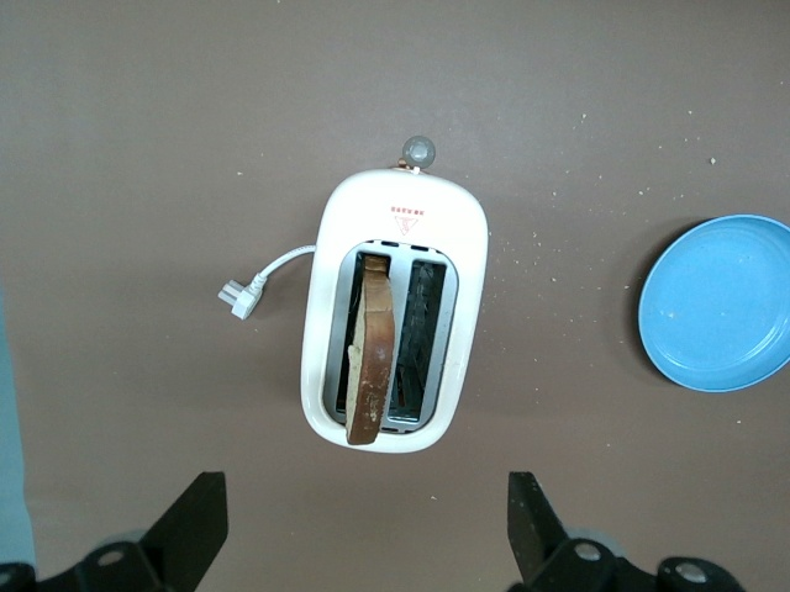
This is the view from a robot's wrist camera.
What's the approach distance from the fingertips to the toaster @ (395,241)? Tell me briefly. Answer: Estimated 19.1 cm.
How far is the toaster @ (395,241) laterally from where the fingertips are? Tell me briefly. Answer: Estimate: 0.8 cm right.
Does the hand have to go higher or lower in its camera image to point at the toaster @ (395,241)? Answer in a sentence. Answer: Head up to aim at the toaster @ (395,241).
